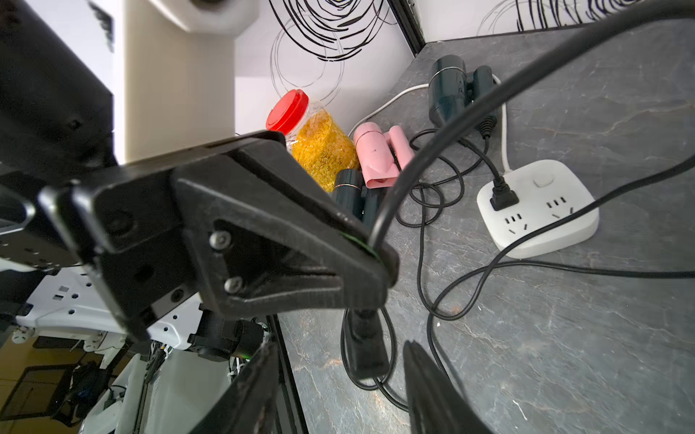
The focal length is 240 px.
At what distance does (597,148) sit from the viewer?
11.35 inches

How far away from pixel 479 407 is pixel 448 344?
60 mm

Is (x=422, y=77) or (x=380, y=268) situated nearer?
(x=380, y=268)

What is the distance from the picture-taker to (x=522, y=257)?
280 millimetres

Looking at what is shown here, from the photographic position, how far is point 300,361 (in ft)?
1.396

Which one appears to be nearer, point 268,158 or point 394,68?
point 268,158

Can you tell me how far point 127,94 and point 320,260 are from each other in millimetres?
83

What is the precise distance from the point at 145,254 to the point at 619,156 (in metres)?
0.433

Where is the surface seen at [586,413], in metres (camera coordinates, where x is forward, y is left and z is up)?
(0.205, -0.209, -0.156)

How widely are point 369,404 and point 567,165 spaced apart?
37.9 cm

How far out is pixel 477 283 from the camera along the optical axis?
30.5 centimetres

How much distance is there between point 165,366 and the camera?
73.8 centimetres

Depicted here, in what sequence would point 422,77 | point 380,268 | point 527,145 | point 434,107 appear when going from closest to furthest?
point 380,268 < point 527,145 < point 434,107 < point 422,77

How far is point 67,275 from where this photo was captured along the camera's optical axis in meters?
0.317

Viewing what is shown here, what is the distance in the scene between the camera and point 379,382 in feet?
1.039

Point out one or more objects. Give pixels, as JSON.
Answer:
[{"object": "cord", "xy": [415, 164]}]

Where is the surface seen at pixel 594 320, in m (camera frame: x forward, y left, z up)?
(0.227, -0.239, -0.091)

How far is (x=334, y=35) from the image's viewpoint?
2.018ft
